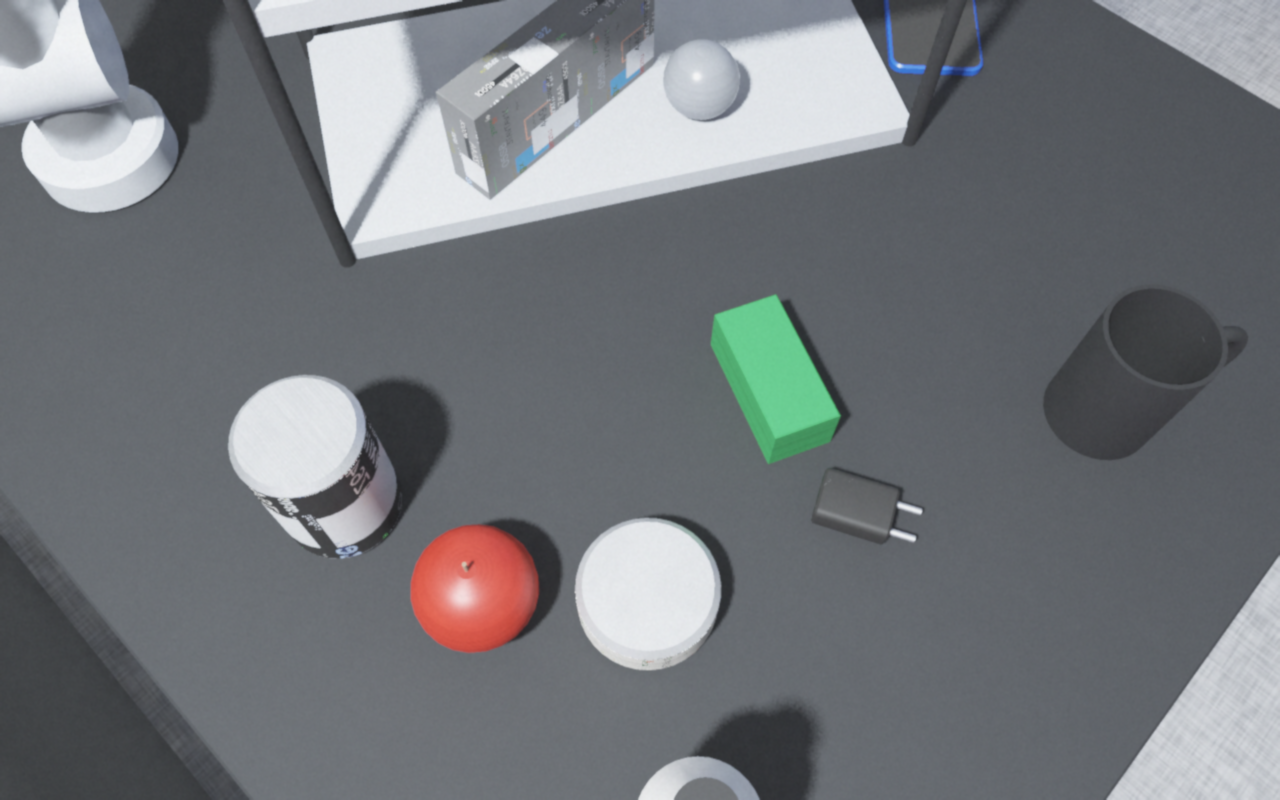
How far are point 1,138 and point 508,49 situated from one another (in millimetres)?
415

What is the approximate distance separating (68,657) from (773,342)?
3.009 ft

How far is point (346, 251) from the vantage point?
727mm

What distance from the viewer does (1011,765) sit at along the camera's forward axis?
1.932 ft

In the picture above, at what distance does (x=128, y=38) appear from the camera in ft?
2.766

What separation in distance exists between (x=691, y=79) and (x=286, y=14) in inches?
11.56

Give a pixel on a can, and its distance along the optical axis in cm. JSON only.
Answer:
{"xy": [317, 465], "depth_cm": 55.2}

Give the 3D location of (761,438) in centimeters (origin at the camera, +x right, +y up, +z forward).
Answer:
(7.9, -2.5, 66.8)

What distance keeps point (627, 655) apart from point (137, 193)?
1.636ft

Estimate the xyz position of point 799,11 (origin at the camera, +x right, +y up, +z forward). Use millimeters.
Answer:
(129, 315, 836)

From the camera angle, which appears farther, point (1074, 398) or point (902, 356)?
point (902, 356)

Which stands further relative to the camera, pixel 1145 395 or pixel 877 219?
pixel 877 219

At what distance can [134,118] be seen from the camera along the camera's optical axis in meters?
0.759

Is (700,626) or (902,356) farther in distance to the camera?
(902,356)

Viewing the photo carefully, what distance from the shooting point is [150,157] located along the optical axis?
0.749 meters

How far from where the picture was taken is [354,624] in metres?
0.624

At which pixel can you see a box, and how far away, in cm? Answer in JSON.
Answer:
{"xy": [542, 86], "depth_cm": 70.9}

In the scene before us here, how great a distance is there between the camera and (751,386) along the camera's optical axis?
0.653 metres

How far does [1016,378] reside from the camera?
70.3cm
